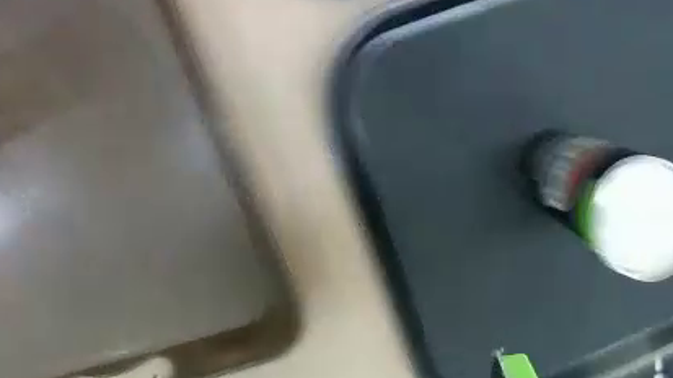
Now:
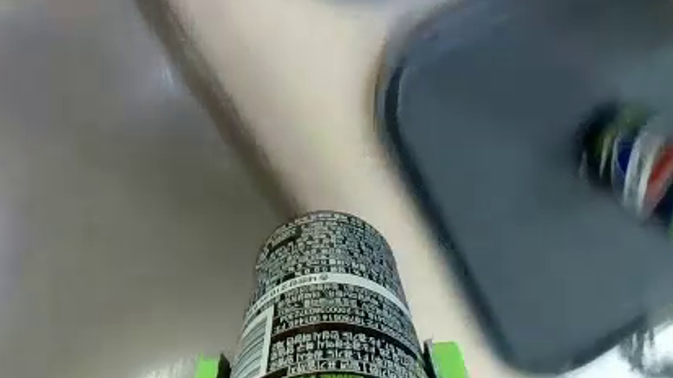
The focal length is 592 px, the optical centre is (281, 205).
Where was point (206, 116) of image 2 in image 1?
[185, 77]
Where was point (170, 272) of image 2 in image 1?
[129, 211]
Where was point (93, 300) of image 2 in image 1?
[61, 223]
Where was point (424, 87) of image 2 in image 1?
[376, 86]
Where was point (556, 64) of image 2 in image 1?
[507, 87]
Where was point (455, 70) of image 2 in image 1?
[407, 76]
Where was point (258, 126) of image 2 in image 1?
[227, 95]
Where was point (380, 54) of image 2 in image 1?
[341, 51]
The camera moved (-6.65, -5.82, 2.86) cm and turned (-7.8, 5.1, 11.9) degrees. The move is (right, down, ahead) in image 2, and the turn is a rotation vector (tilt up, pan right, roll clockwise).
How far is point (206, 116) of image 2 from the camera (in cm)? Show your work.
Match in image 1: (185, 77)
Lens distortion: small
With the camera's turn undone = (185, 77) rotated by (7.8, -5.1, -11.9) degrees = (91, 16)
Parallax in x = 91 - 206 = -115 px
Pixels from centre = 91 - 281 = -190 px
Depth = (focal length · move right - pixels from centre · move ahead) / parallax = (592 · (-6.65) - (-190) · 2.86) / (-115) = (-3936.8 - (-543.4)) / (-115) = -3393.4 / (-115) = 29.5 cm
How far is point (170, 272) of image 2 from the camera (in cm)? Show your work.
Match in image 1: (129, 211)
Lens distortion: small
With the camera's turn undone = (129, 211) rotated by (7.8, -5.1, -11.9) degrees = (67, 168)
Parallax in y = 168 - 272 = -104 px
Pixels from centre = 168 - 205 = -37 px
Depth = (focal length · move down - pixels from centre · move ahead) / parallax = (592 · (-5.82) - (-37) · 2.86) / (-104) = (-3445.44 - (-105.82)) / (-104) = -3339.62 / (-104) = 32.1 cm
